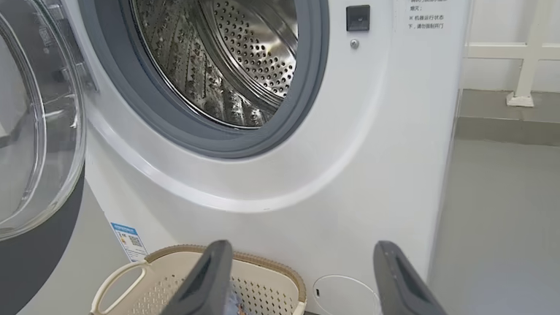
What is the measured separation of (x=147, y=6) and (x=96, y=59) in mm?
103

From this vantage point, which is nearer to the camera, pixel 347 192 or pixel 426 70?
pixel 426 70

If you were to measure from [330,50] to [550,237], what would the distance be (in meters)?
0.613

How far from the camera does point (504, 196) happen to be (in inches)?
31.01

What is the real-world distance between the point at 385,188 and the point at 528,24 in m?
0.890

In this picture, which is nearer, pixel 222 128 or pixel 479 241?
pixel 222 128

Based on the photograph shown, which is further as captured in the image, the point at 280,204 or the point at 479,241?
the point at 479,241

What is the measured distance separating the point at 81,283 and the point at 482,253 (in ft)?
2.594

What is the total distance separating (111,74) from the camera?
1.640 ft

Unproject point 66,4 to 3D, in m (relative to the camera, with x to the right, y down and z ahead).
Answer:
(-0.263, -0.187, 0.463)

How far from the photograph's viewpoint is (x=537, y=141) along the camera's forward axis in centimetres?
95.7

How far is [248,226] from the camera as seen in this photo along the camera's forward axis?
51.4cm

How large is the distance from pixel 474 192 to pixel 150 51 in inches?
28.54

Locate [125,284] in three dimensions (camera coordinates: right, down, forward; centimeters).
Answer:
(-23.1, 18.9, 52.6)

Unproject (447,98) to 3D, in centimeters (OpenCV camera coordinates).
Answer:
(14.4, -5.1, 31.5)

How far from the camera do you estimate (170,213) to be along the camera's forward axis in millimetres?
575

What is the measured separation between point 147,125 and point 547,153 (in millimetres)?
969

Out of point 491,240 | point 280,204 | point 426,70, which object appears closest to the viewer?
point 426,70

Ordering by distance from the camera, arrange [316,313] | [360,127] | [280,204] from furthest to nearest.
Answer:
[316,313] → [280,204] → [360,127]

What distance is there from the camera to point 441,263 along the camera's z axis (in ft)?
2.075

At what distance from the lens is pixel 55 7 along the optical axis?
463 mm

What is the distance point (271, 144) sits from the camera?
44.3 centimetres

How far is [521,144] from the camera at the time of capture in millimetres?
976
